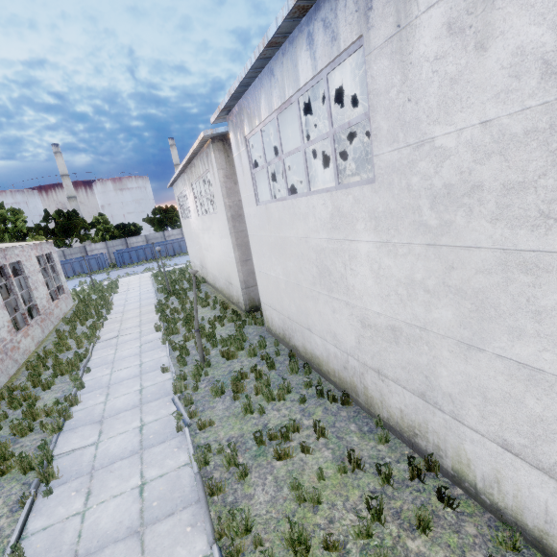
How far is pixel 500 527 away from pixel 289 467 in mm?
3288

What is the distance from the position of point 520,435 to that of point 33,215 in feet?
292

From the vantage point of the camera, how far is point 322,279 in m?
7.30

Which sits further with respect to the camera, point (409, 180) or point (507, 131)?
point (409, 180)

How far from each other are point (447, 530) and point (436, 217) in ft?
14.5

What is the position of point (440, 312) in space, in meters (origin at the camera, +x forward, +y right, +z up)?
(4.44, 2.33, -0.49)

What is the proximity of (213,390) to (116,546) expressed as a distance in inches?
151

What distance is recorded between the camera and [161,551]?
4665mm

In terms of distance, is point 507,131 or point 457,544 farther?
point 457,544

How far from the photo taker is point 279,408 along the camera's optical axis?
756 centimetres

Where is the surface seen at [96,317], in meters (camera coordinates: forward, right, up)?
(18.91, -11.30, -2.42)

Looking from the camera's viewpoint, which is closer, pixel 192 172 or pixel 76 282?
pixel 192 172

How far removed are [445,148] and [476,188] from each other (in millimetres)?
651

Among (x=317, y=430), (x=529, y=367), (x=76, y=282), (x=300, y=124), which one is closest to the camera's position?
(x=529, y=367)

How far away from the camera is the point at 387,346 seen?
569 centimetres

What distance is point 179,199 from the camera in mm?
26700

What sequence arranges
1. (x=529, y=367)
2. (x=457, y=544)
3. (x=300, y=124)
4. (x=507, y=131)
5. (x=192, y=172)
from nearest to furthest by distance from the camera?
(x=507, y=131), (x=529, y=367), (x=457, y=544), (x=300, y=124), (x=192, y=172)

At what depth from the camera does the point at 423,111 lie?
12.9 feet

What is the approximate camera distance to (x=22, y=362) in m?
13.4

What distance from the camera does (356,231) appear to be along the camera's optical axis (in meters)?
5.71

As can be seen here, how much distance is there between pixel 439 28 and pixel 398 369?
4.93 metres

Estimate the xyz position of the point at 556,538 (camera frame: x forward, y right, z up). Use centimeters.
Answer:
(368, 334, -313)

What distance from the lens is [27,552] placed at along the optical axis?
16.4ft
